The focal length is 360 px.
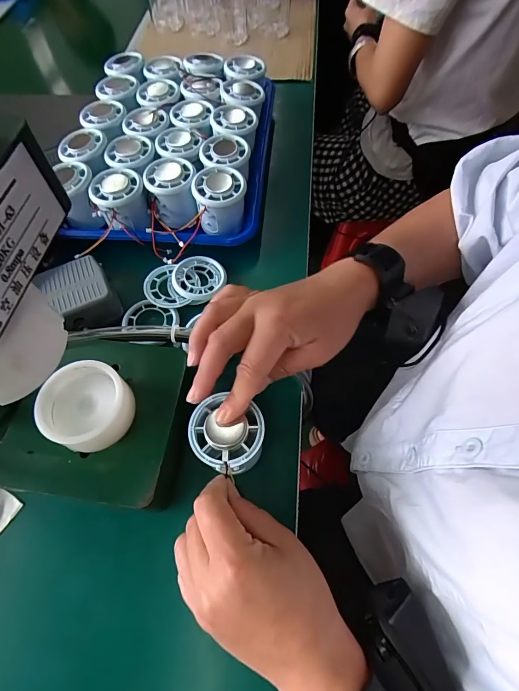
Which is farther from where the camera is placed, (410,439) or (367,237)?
(367,237)

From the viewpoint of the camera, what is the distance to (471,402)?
8.98 inches

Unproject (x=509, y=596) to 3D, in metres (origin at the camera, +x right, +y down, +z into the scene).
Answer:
(0.119, 0.120, 0.174)

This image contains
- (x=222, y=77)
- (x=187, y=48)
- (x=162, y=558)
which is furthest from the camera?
(x=187, y=48)

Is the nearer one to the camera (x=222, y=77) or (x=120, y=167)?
(x=120, y=167)

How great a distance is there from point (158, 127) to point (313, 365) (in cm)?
35.3

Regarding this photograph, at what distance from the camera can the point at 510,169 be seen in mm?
290

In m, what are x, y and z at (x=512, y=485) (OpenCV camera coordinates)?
(0.130, 0.072, 0.187)

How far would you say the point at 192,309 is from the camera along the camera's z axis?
36.9 cm

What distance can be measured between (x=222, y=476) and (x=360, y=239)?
87.2 centimetres

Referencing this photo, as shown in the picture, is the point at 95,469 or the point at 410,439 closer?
the point at 95,469

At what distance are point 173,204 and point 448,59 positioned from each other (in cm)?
53.3

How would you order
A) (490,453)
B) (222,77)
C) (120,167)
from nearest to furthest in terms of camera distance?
(490,453), (120,167), (222,77)

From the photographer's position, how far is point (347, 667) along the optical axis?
19.8cm

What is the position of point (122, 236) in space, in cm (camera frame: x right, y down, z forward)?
(-15.1, -12.0, 38.5)

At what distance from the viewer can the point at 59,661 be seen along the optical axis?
24.4 cm

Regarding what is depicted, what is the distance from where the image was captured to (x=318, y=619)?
203mm

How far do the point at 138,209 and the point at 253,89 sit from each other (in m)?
0.228

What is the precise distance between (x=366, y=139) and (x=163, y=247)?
1.972 ft

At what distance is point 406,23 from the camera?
1.720 feet

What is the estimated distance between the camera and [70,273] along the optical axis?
359mm

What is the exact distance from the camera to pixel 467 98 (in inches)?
24.60

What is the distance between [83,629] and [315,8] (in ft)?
3.672
